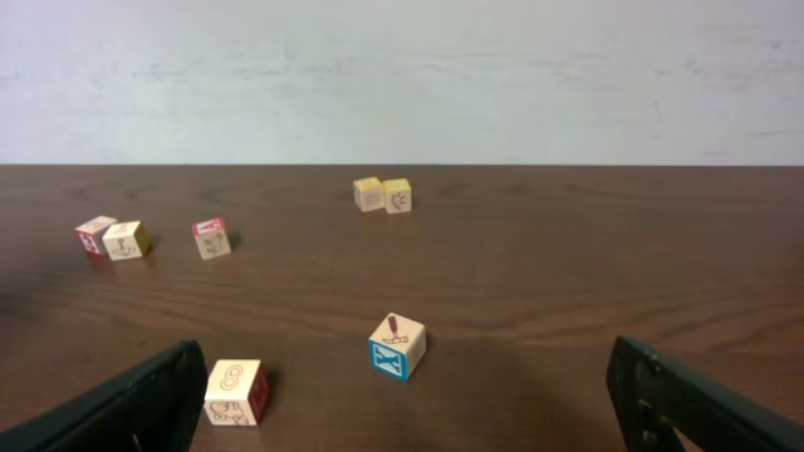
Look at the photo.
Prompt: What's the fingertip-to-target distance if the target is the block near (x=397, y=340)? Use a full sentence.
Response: From the end effector fingertips to the block near (x=397, y=340) it is 0.192 metres.

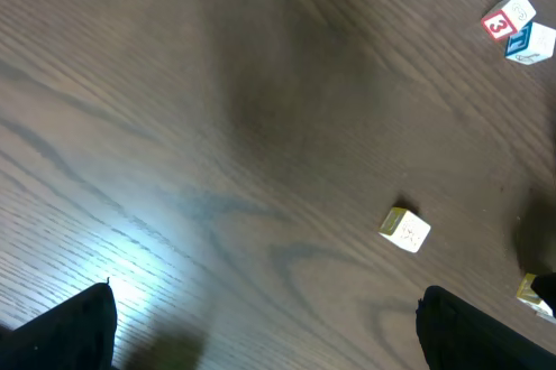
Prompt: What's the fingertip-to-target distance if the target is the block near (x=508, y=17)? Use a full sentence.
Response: From the end effector fingertips to the block near (x=508, y=17) it is 0.409 metres.

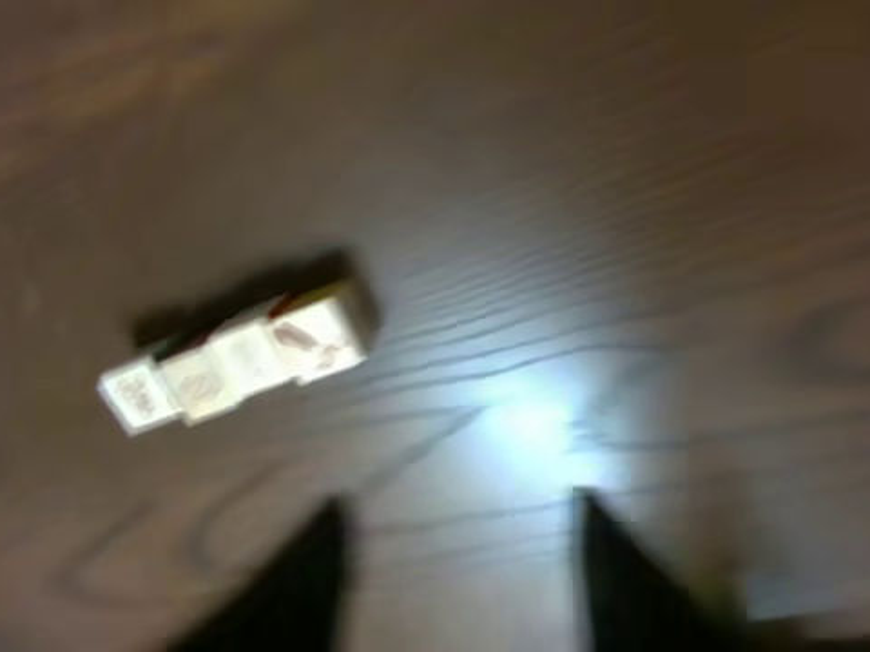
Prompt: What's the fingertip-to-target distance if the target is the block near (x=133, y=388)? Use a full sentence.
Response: From the end effector fingertips to the block near (x=133, y=388) it is 0.217 metres.

